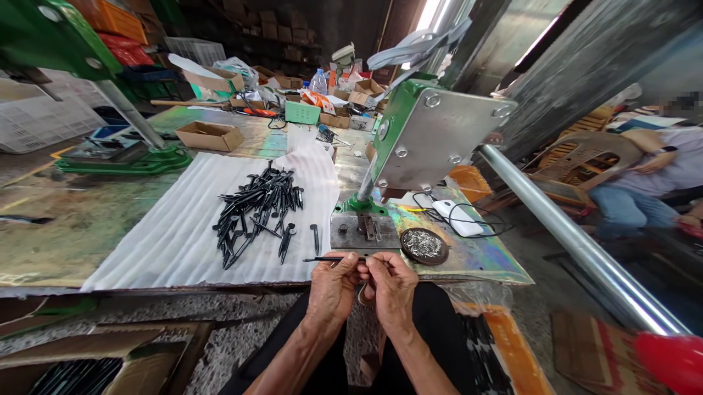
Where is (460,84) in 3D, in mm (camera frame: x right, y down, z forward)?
(78, -104, 119)

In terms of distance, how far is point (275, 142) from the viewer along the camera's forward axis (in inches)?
27.44

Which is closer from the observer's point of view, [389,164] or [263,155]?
[389,164]

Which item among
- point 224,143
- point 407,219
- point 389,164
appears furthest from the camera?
point 224,143

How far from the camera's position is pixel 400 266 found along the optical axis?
0.781ft

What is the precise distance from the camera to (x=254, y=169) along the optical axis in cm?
55.1

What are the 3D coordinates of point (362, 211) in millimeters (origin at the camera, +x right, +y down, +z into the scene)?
(41, 46, 444)

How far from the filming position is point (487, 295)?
0.651 metres

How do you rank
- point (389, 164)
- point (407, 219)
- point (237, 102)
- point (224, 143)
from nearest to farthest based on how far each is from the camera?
point (389, 164) < point (407, 219) < point (224, 143) < point (237, 102)

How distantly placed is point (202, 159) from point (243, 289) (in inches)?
19.72

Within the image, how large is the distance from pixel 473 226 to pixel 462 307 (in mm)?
417

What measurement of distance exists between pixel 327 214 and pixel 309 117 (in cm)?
72.6

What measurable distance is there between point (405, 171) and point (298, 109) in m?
0.847

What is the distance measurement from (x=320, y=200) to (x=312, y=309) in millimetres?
331

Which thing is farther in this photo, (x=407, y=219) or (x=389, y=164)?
(x=407, y=219)

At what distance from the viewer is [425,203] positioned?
554 mm

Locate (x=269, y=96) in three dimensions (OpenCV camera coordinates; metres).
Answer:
(-0.402, -0.707, 0.905)

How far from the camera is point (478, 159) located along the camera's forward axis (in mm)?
1434

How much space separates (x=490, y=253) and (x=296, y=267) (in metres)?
0.492

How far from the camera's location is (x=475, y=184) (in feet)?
4.319

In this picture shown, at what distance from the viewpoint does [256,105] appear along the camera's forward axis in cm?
86.5

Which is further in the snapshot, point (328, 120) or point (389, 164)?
point (328, 120)

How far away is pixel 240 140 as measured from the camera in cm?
65.2
